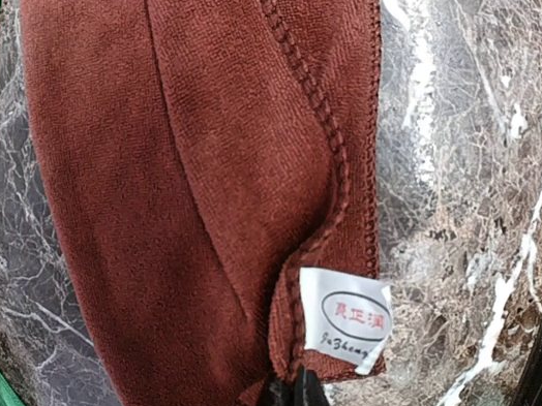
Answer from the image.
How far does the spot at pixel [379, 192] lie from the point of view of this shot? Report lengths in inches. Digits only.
5
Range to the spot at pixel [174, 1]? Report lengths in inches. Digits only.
4
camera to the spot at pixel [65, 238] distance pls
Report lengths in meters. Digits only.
0.13
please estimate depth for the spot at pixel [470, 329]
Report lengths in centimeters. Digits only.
14
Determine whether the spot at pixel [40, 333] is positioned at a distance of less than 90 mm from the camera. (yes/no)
No.
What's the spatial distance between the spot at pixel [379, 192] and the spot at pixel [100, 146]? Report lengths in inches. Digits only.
4
